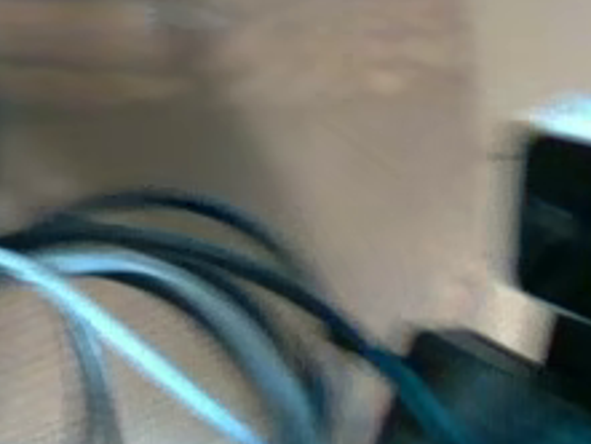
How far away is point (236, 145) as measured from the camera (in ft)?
1.543

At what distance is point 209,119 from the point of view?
44.7 cm

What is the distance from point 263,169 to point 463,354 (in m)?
0.298

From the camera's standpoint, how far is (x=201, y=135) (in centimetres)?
44.0

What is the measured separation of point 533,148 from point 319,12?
15.87 inches

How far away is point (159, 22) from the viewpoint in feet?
1.351

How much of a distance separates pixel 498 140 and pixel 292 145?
0.396 m

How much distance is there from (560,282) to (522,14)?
69.0 cm

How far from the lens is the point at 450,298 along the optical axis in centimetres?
79.0

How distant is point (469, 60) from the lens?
2.868ft

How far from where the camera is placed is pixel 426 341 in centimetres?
22.0

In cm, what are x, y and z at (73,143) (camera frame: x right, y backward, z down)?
(-9.1, -34.8, -3.2)

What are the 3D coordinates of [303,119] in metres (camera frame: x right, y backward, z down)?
(0.002, -0.549, -0.063)

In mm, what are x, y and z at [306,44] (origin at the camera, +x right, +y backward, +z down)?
(4, -557, -111)

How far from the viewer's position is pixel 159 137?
0.405 m

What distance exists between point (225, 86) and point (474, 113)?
46.4 centimetres

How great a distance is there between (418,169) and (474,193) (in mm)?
161

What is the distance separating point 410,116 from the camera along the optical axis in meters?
0.726
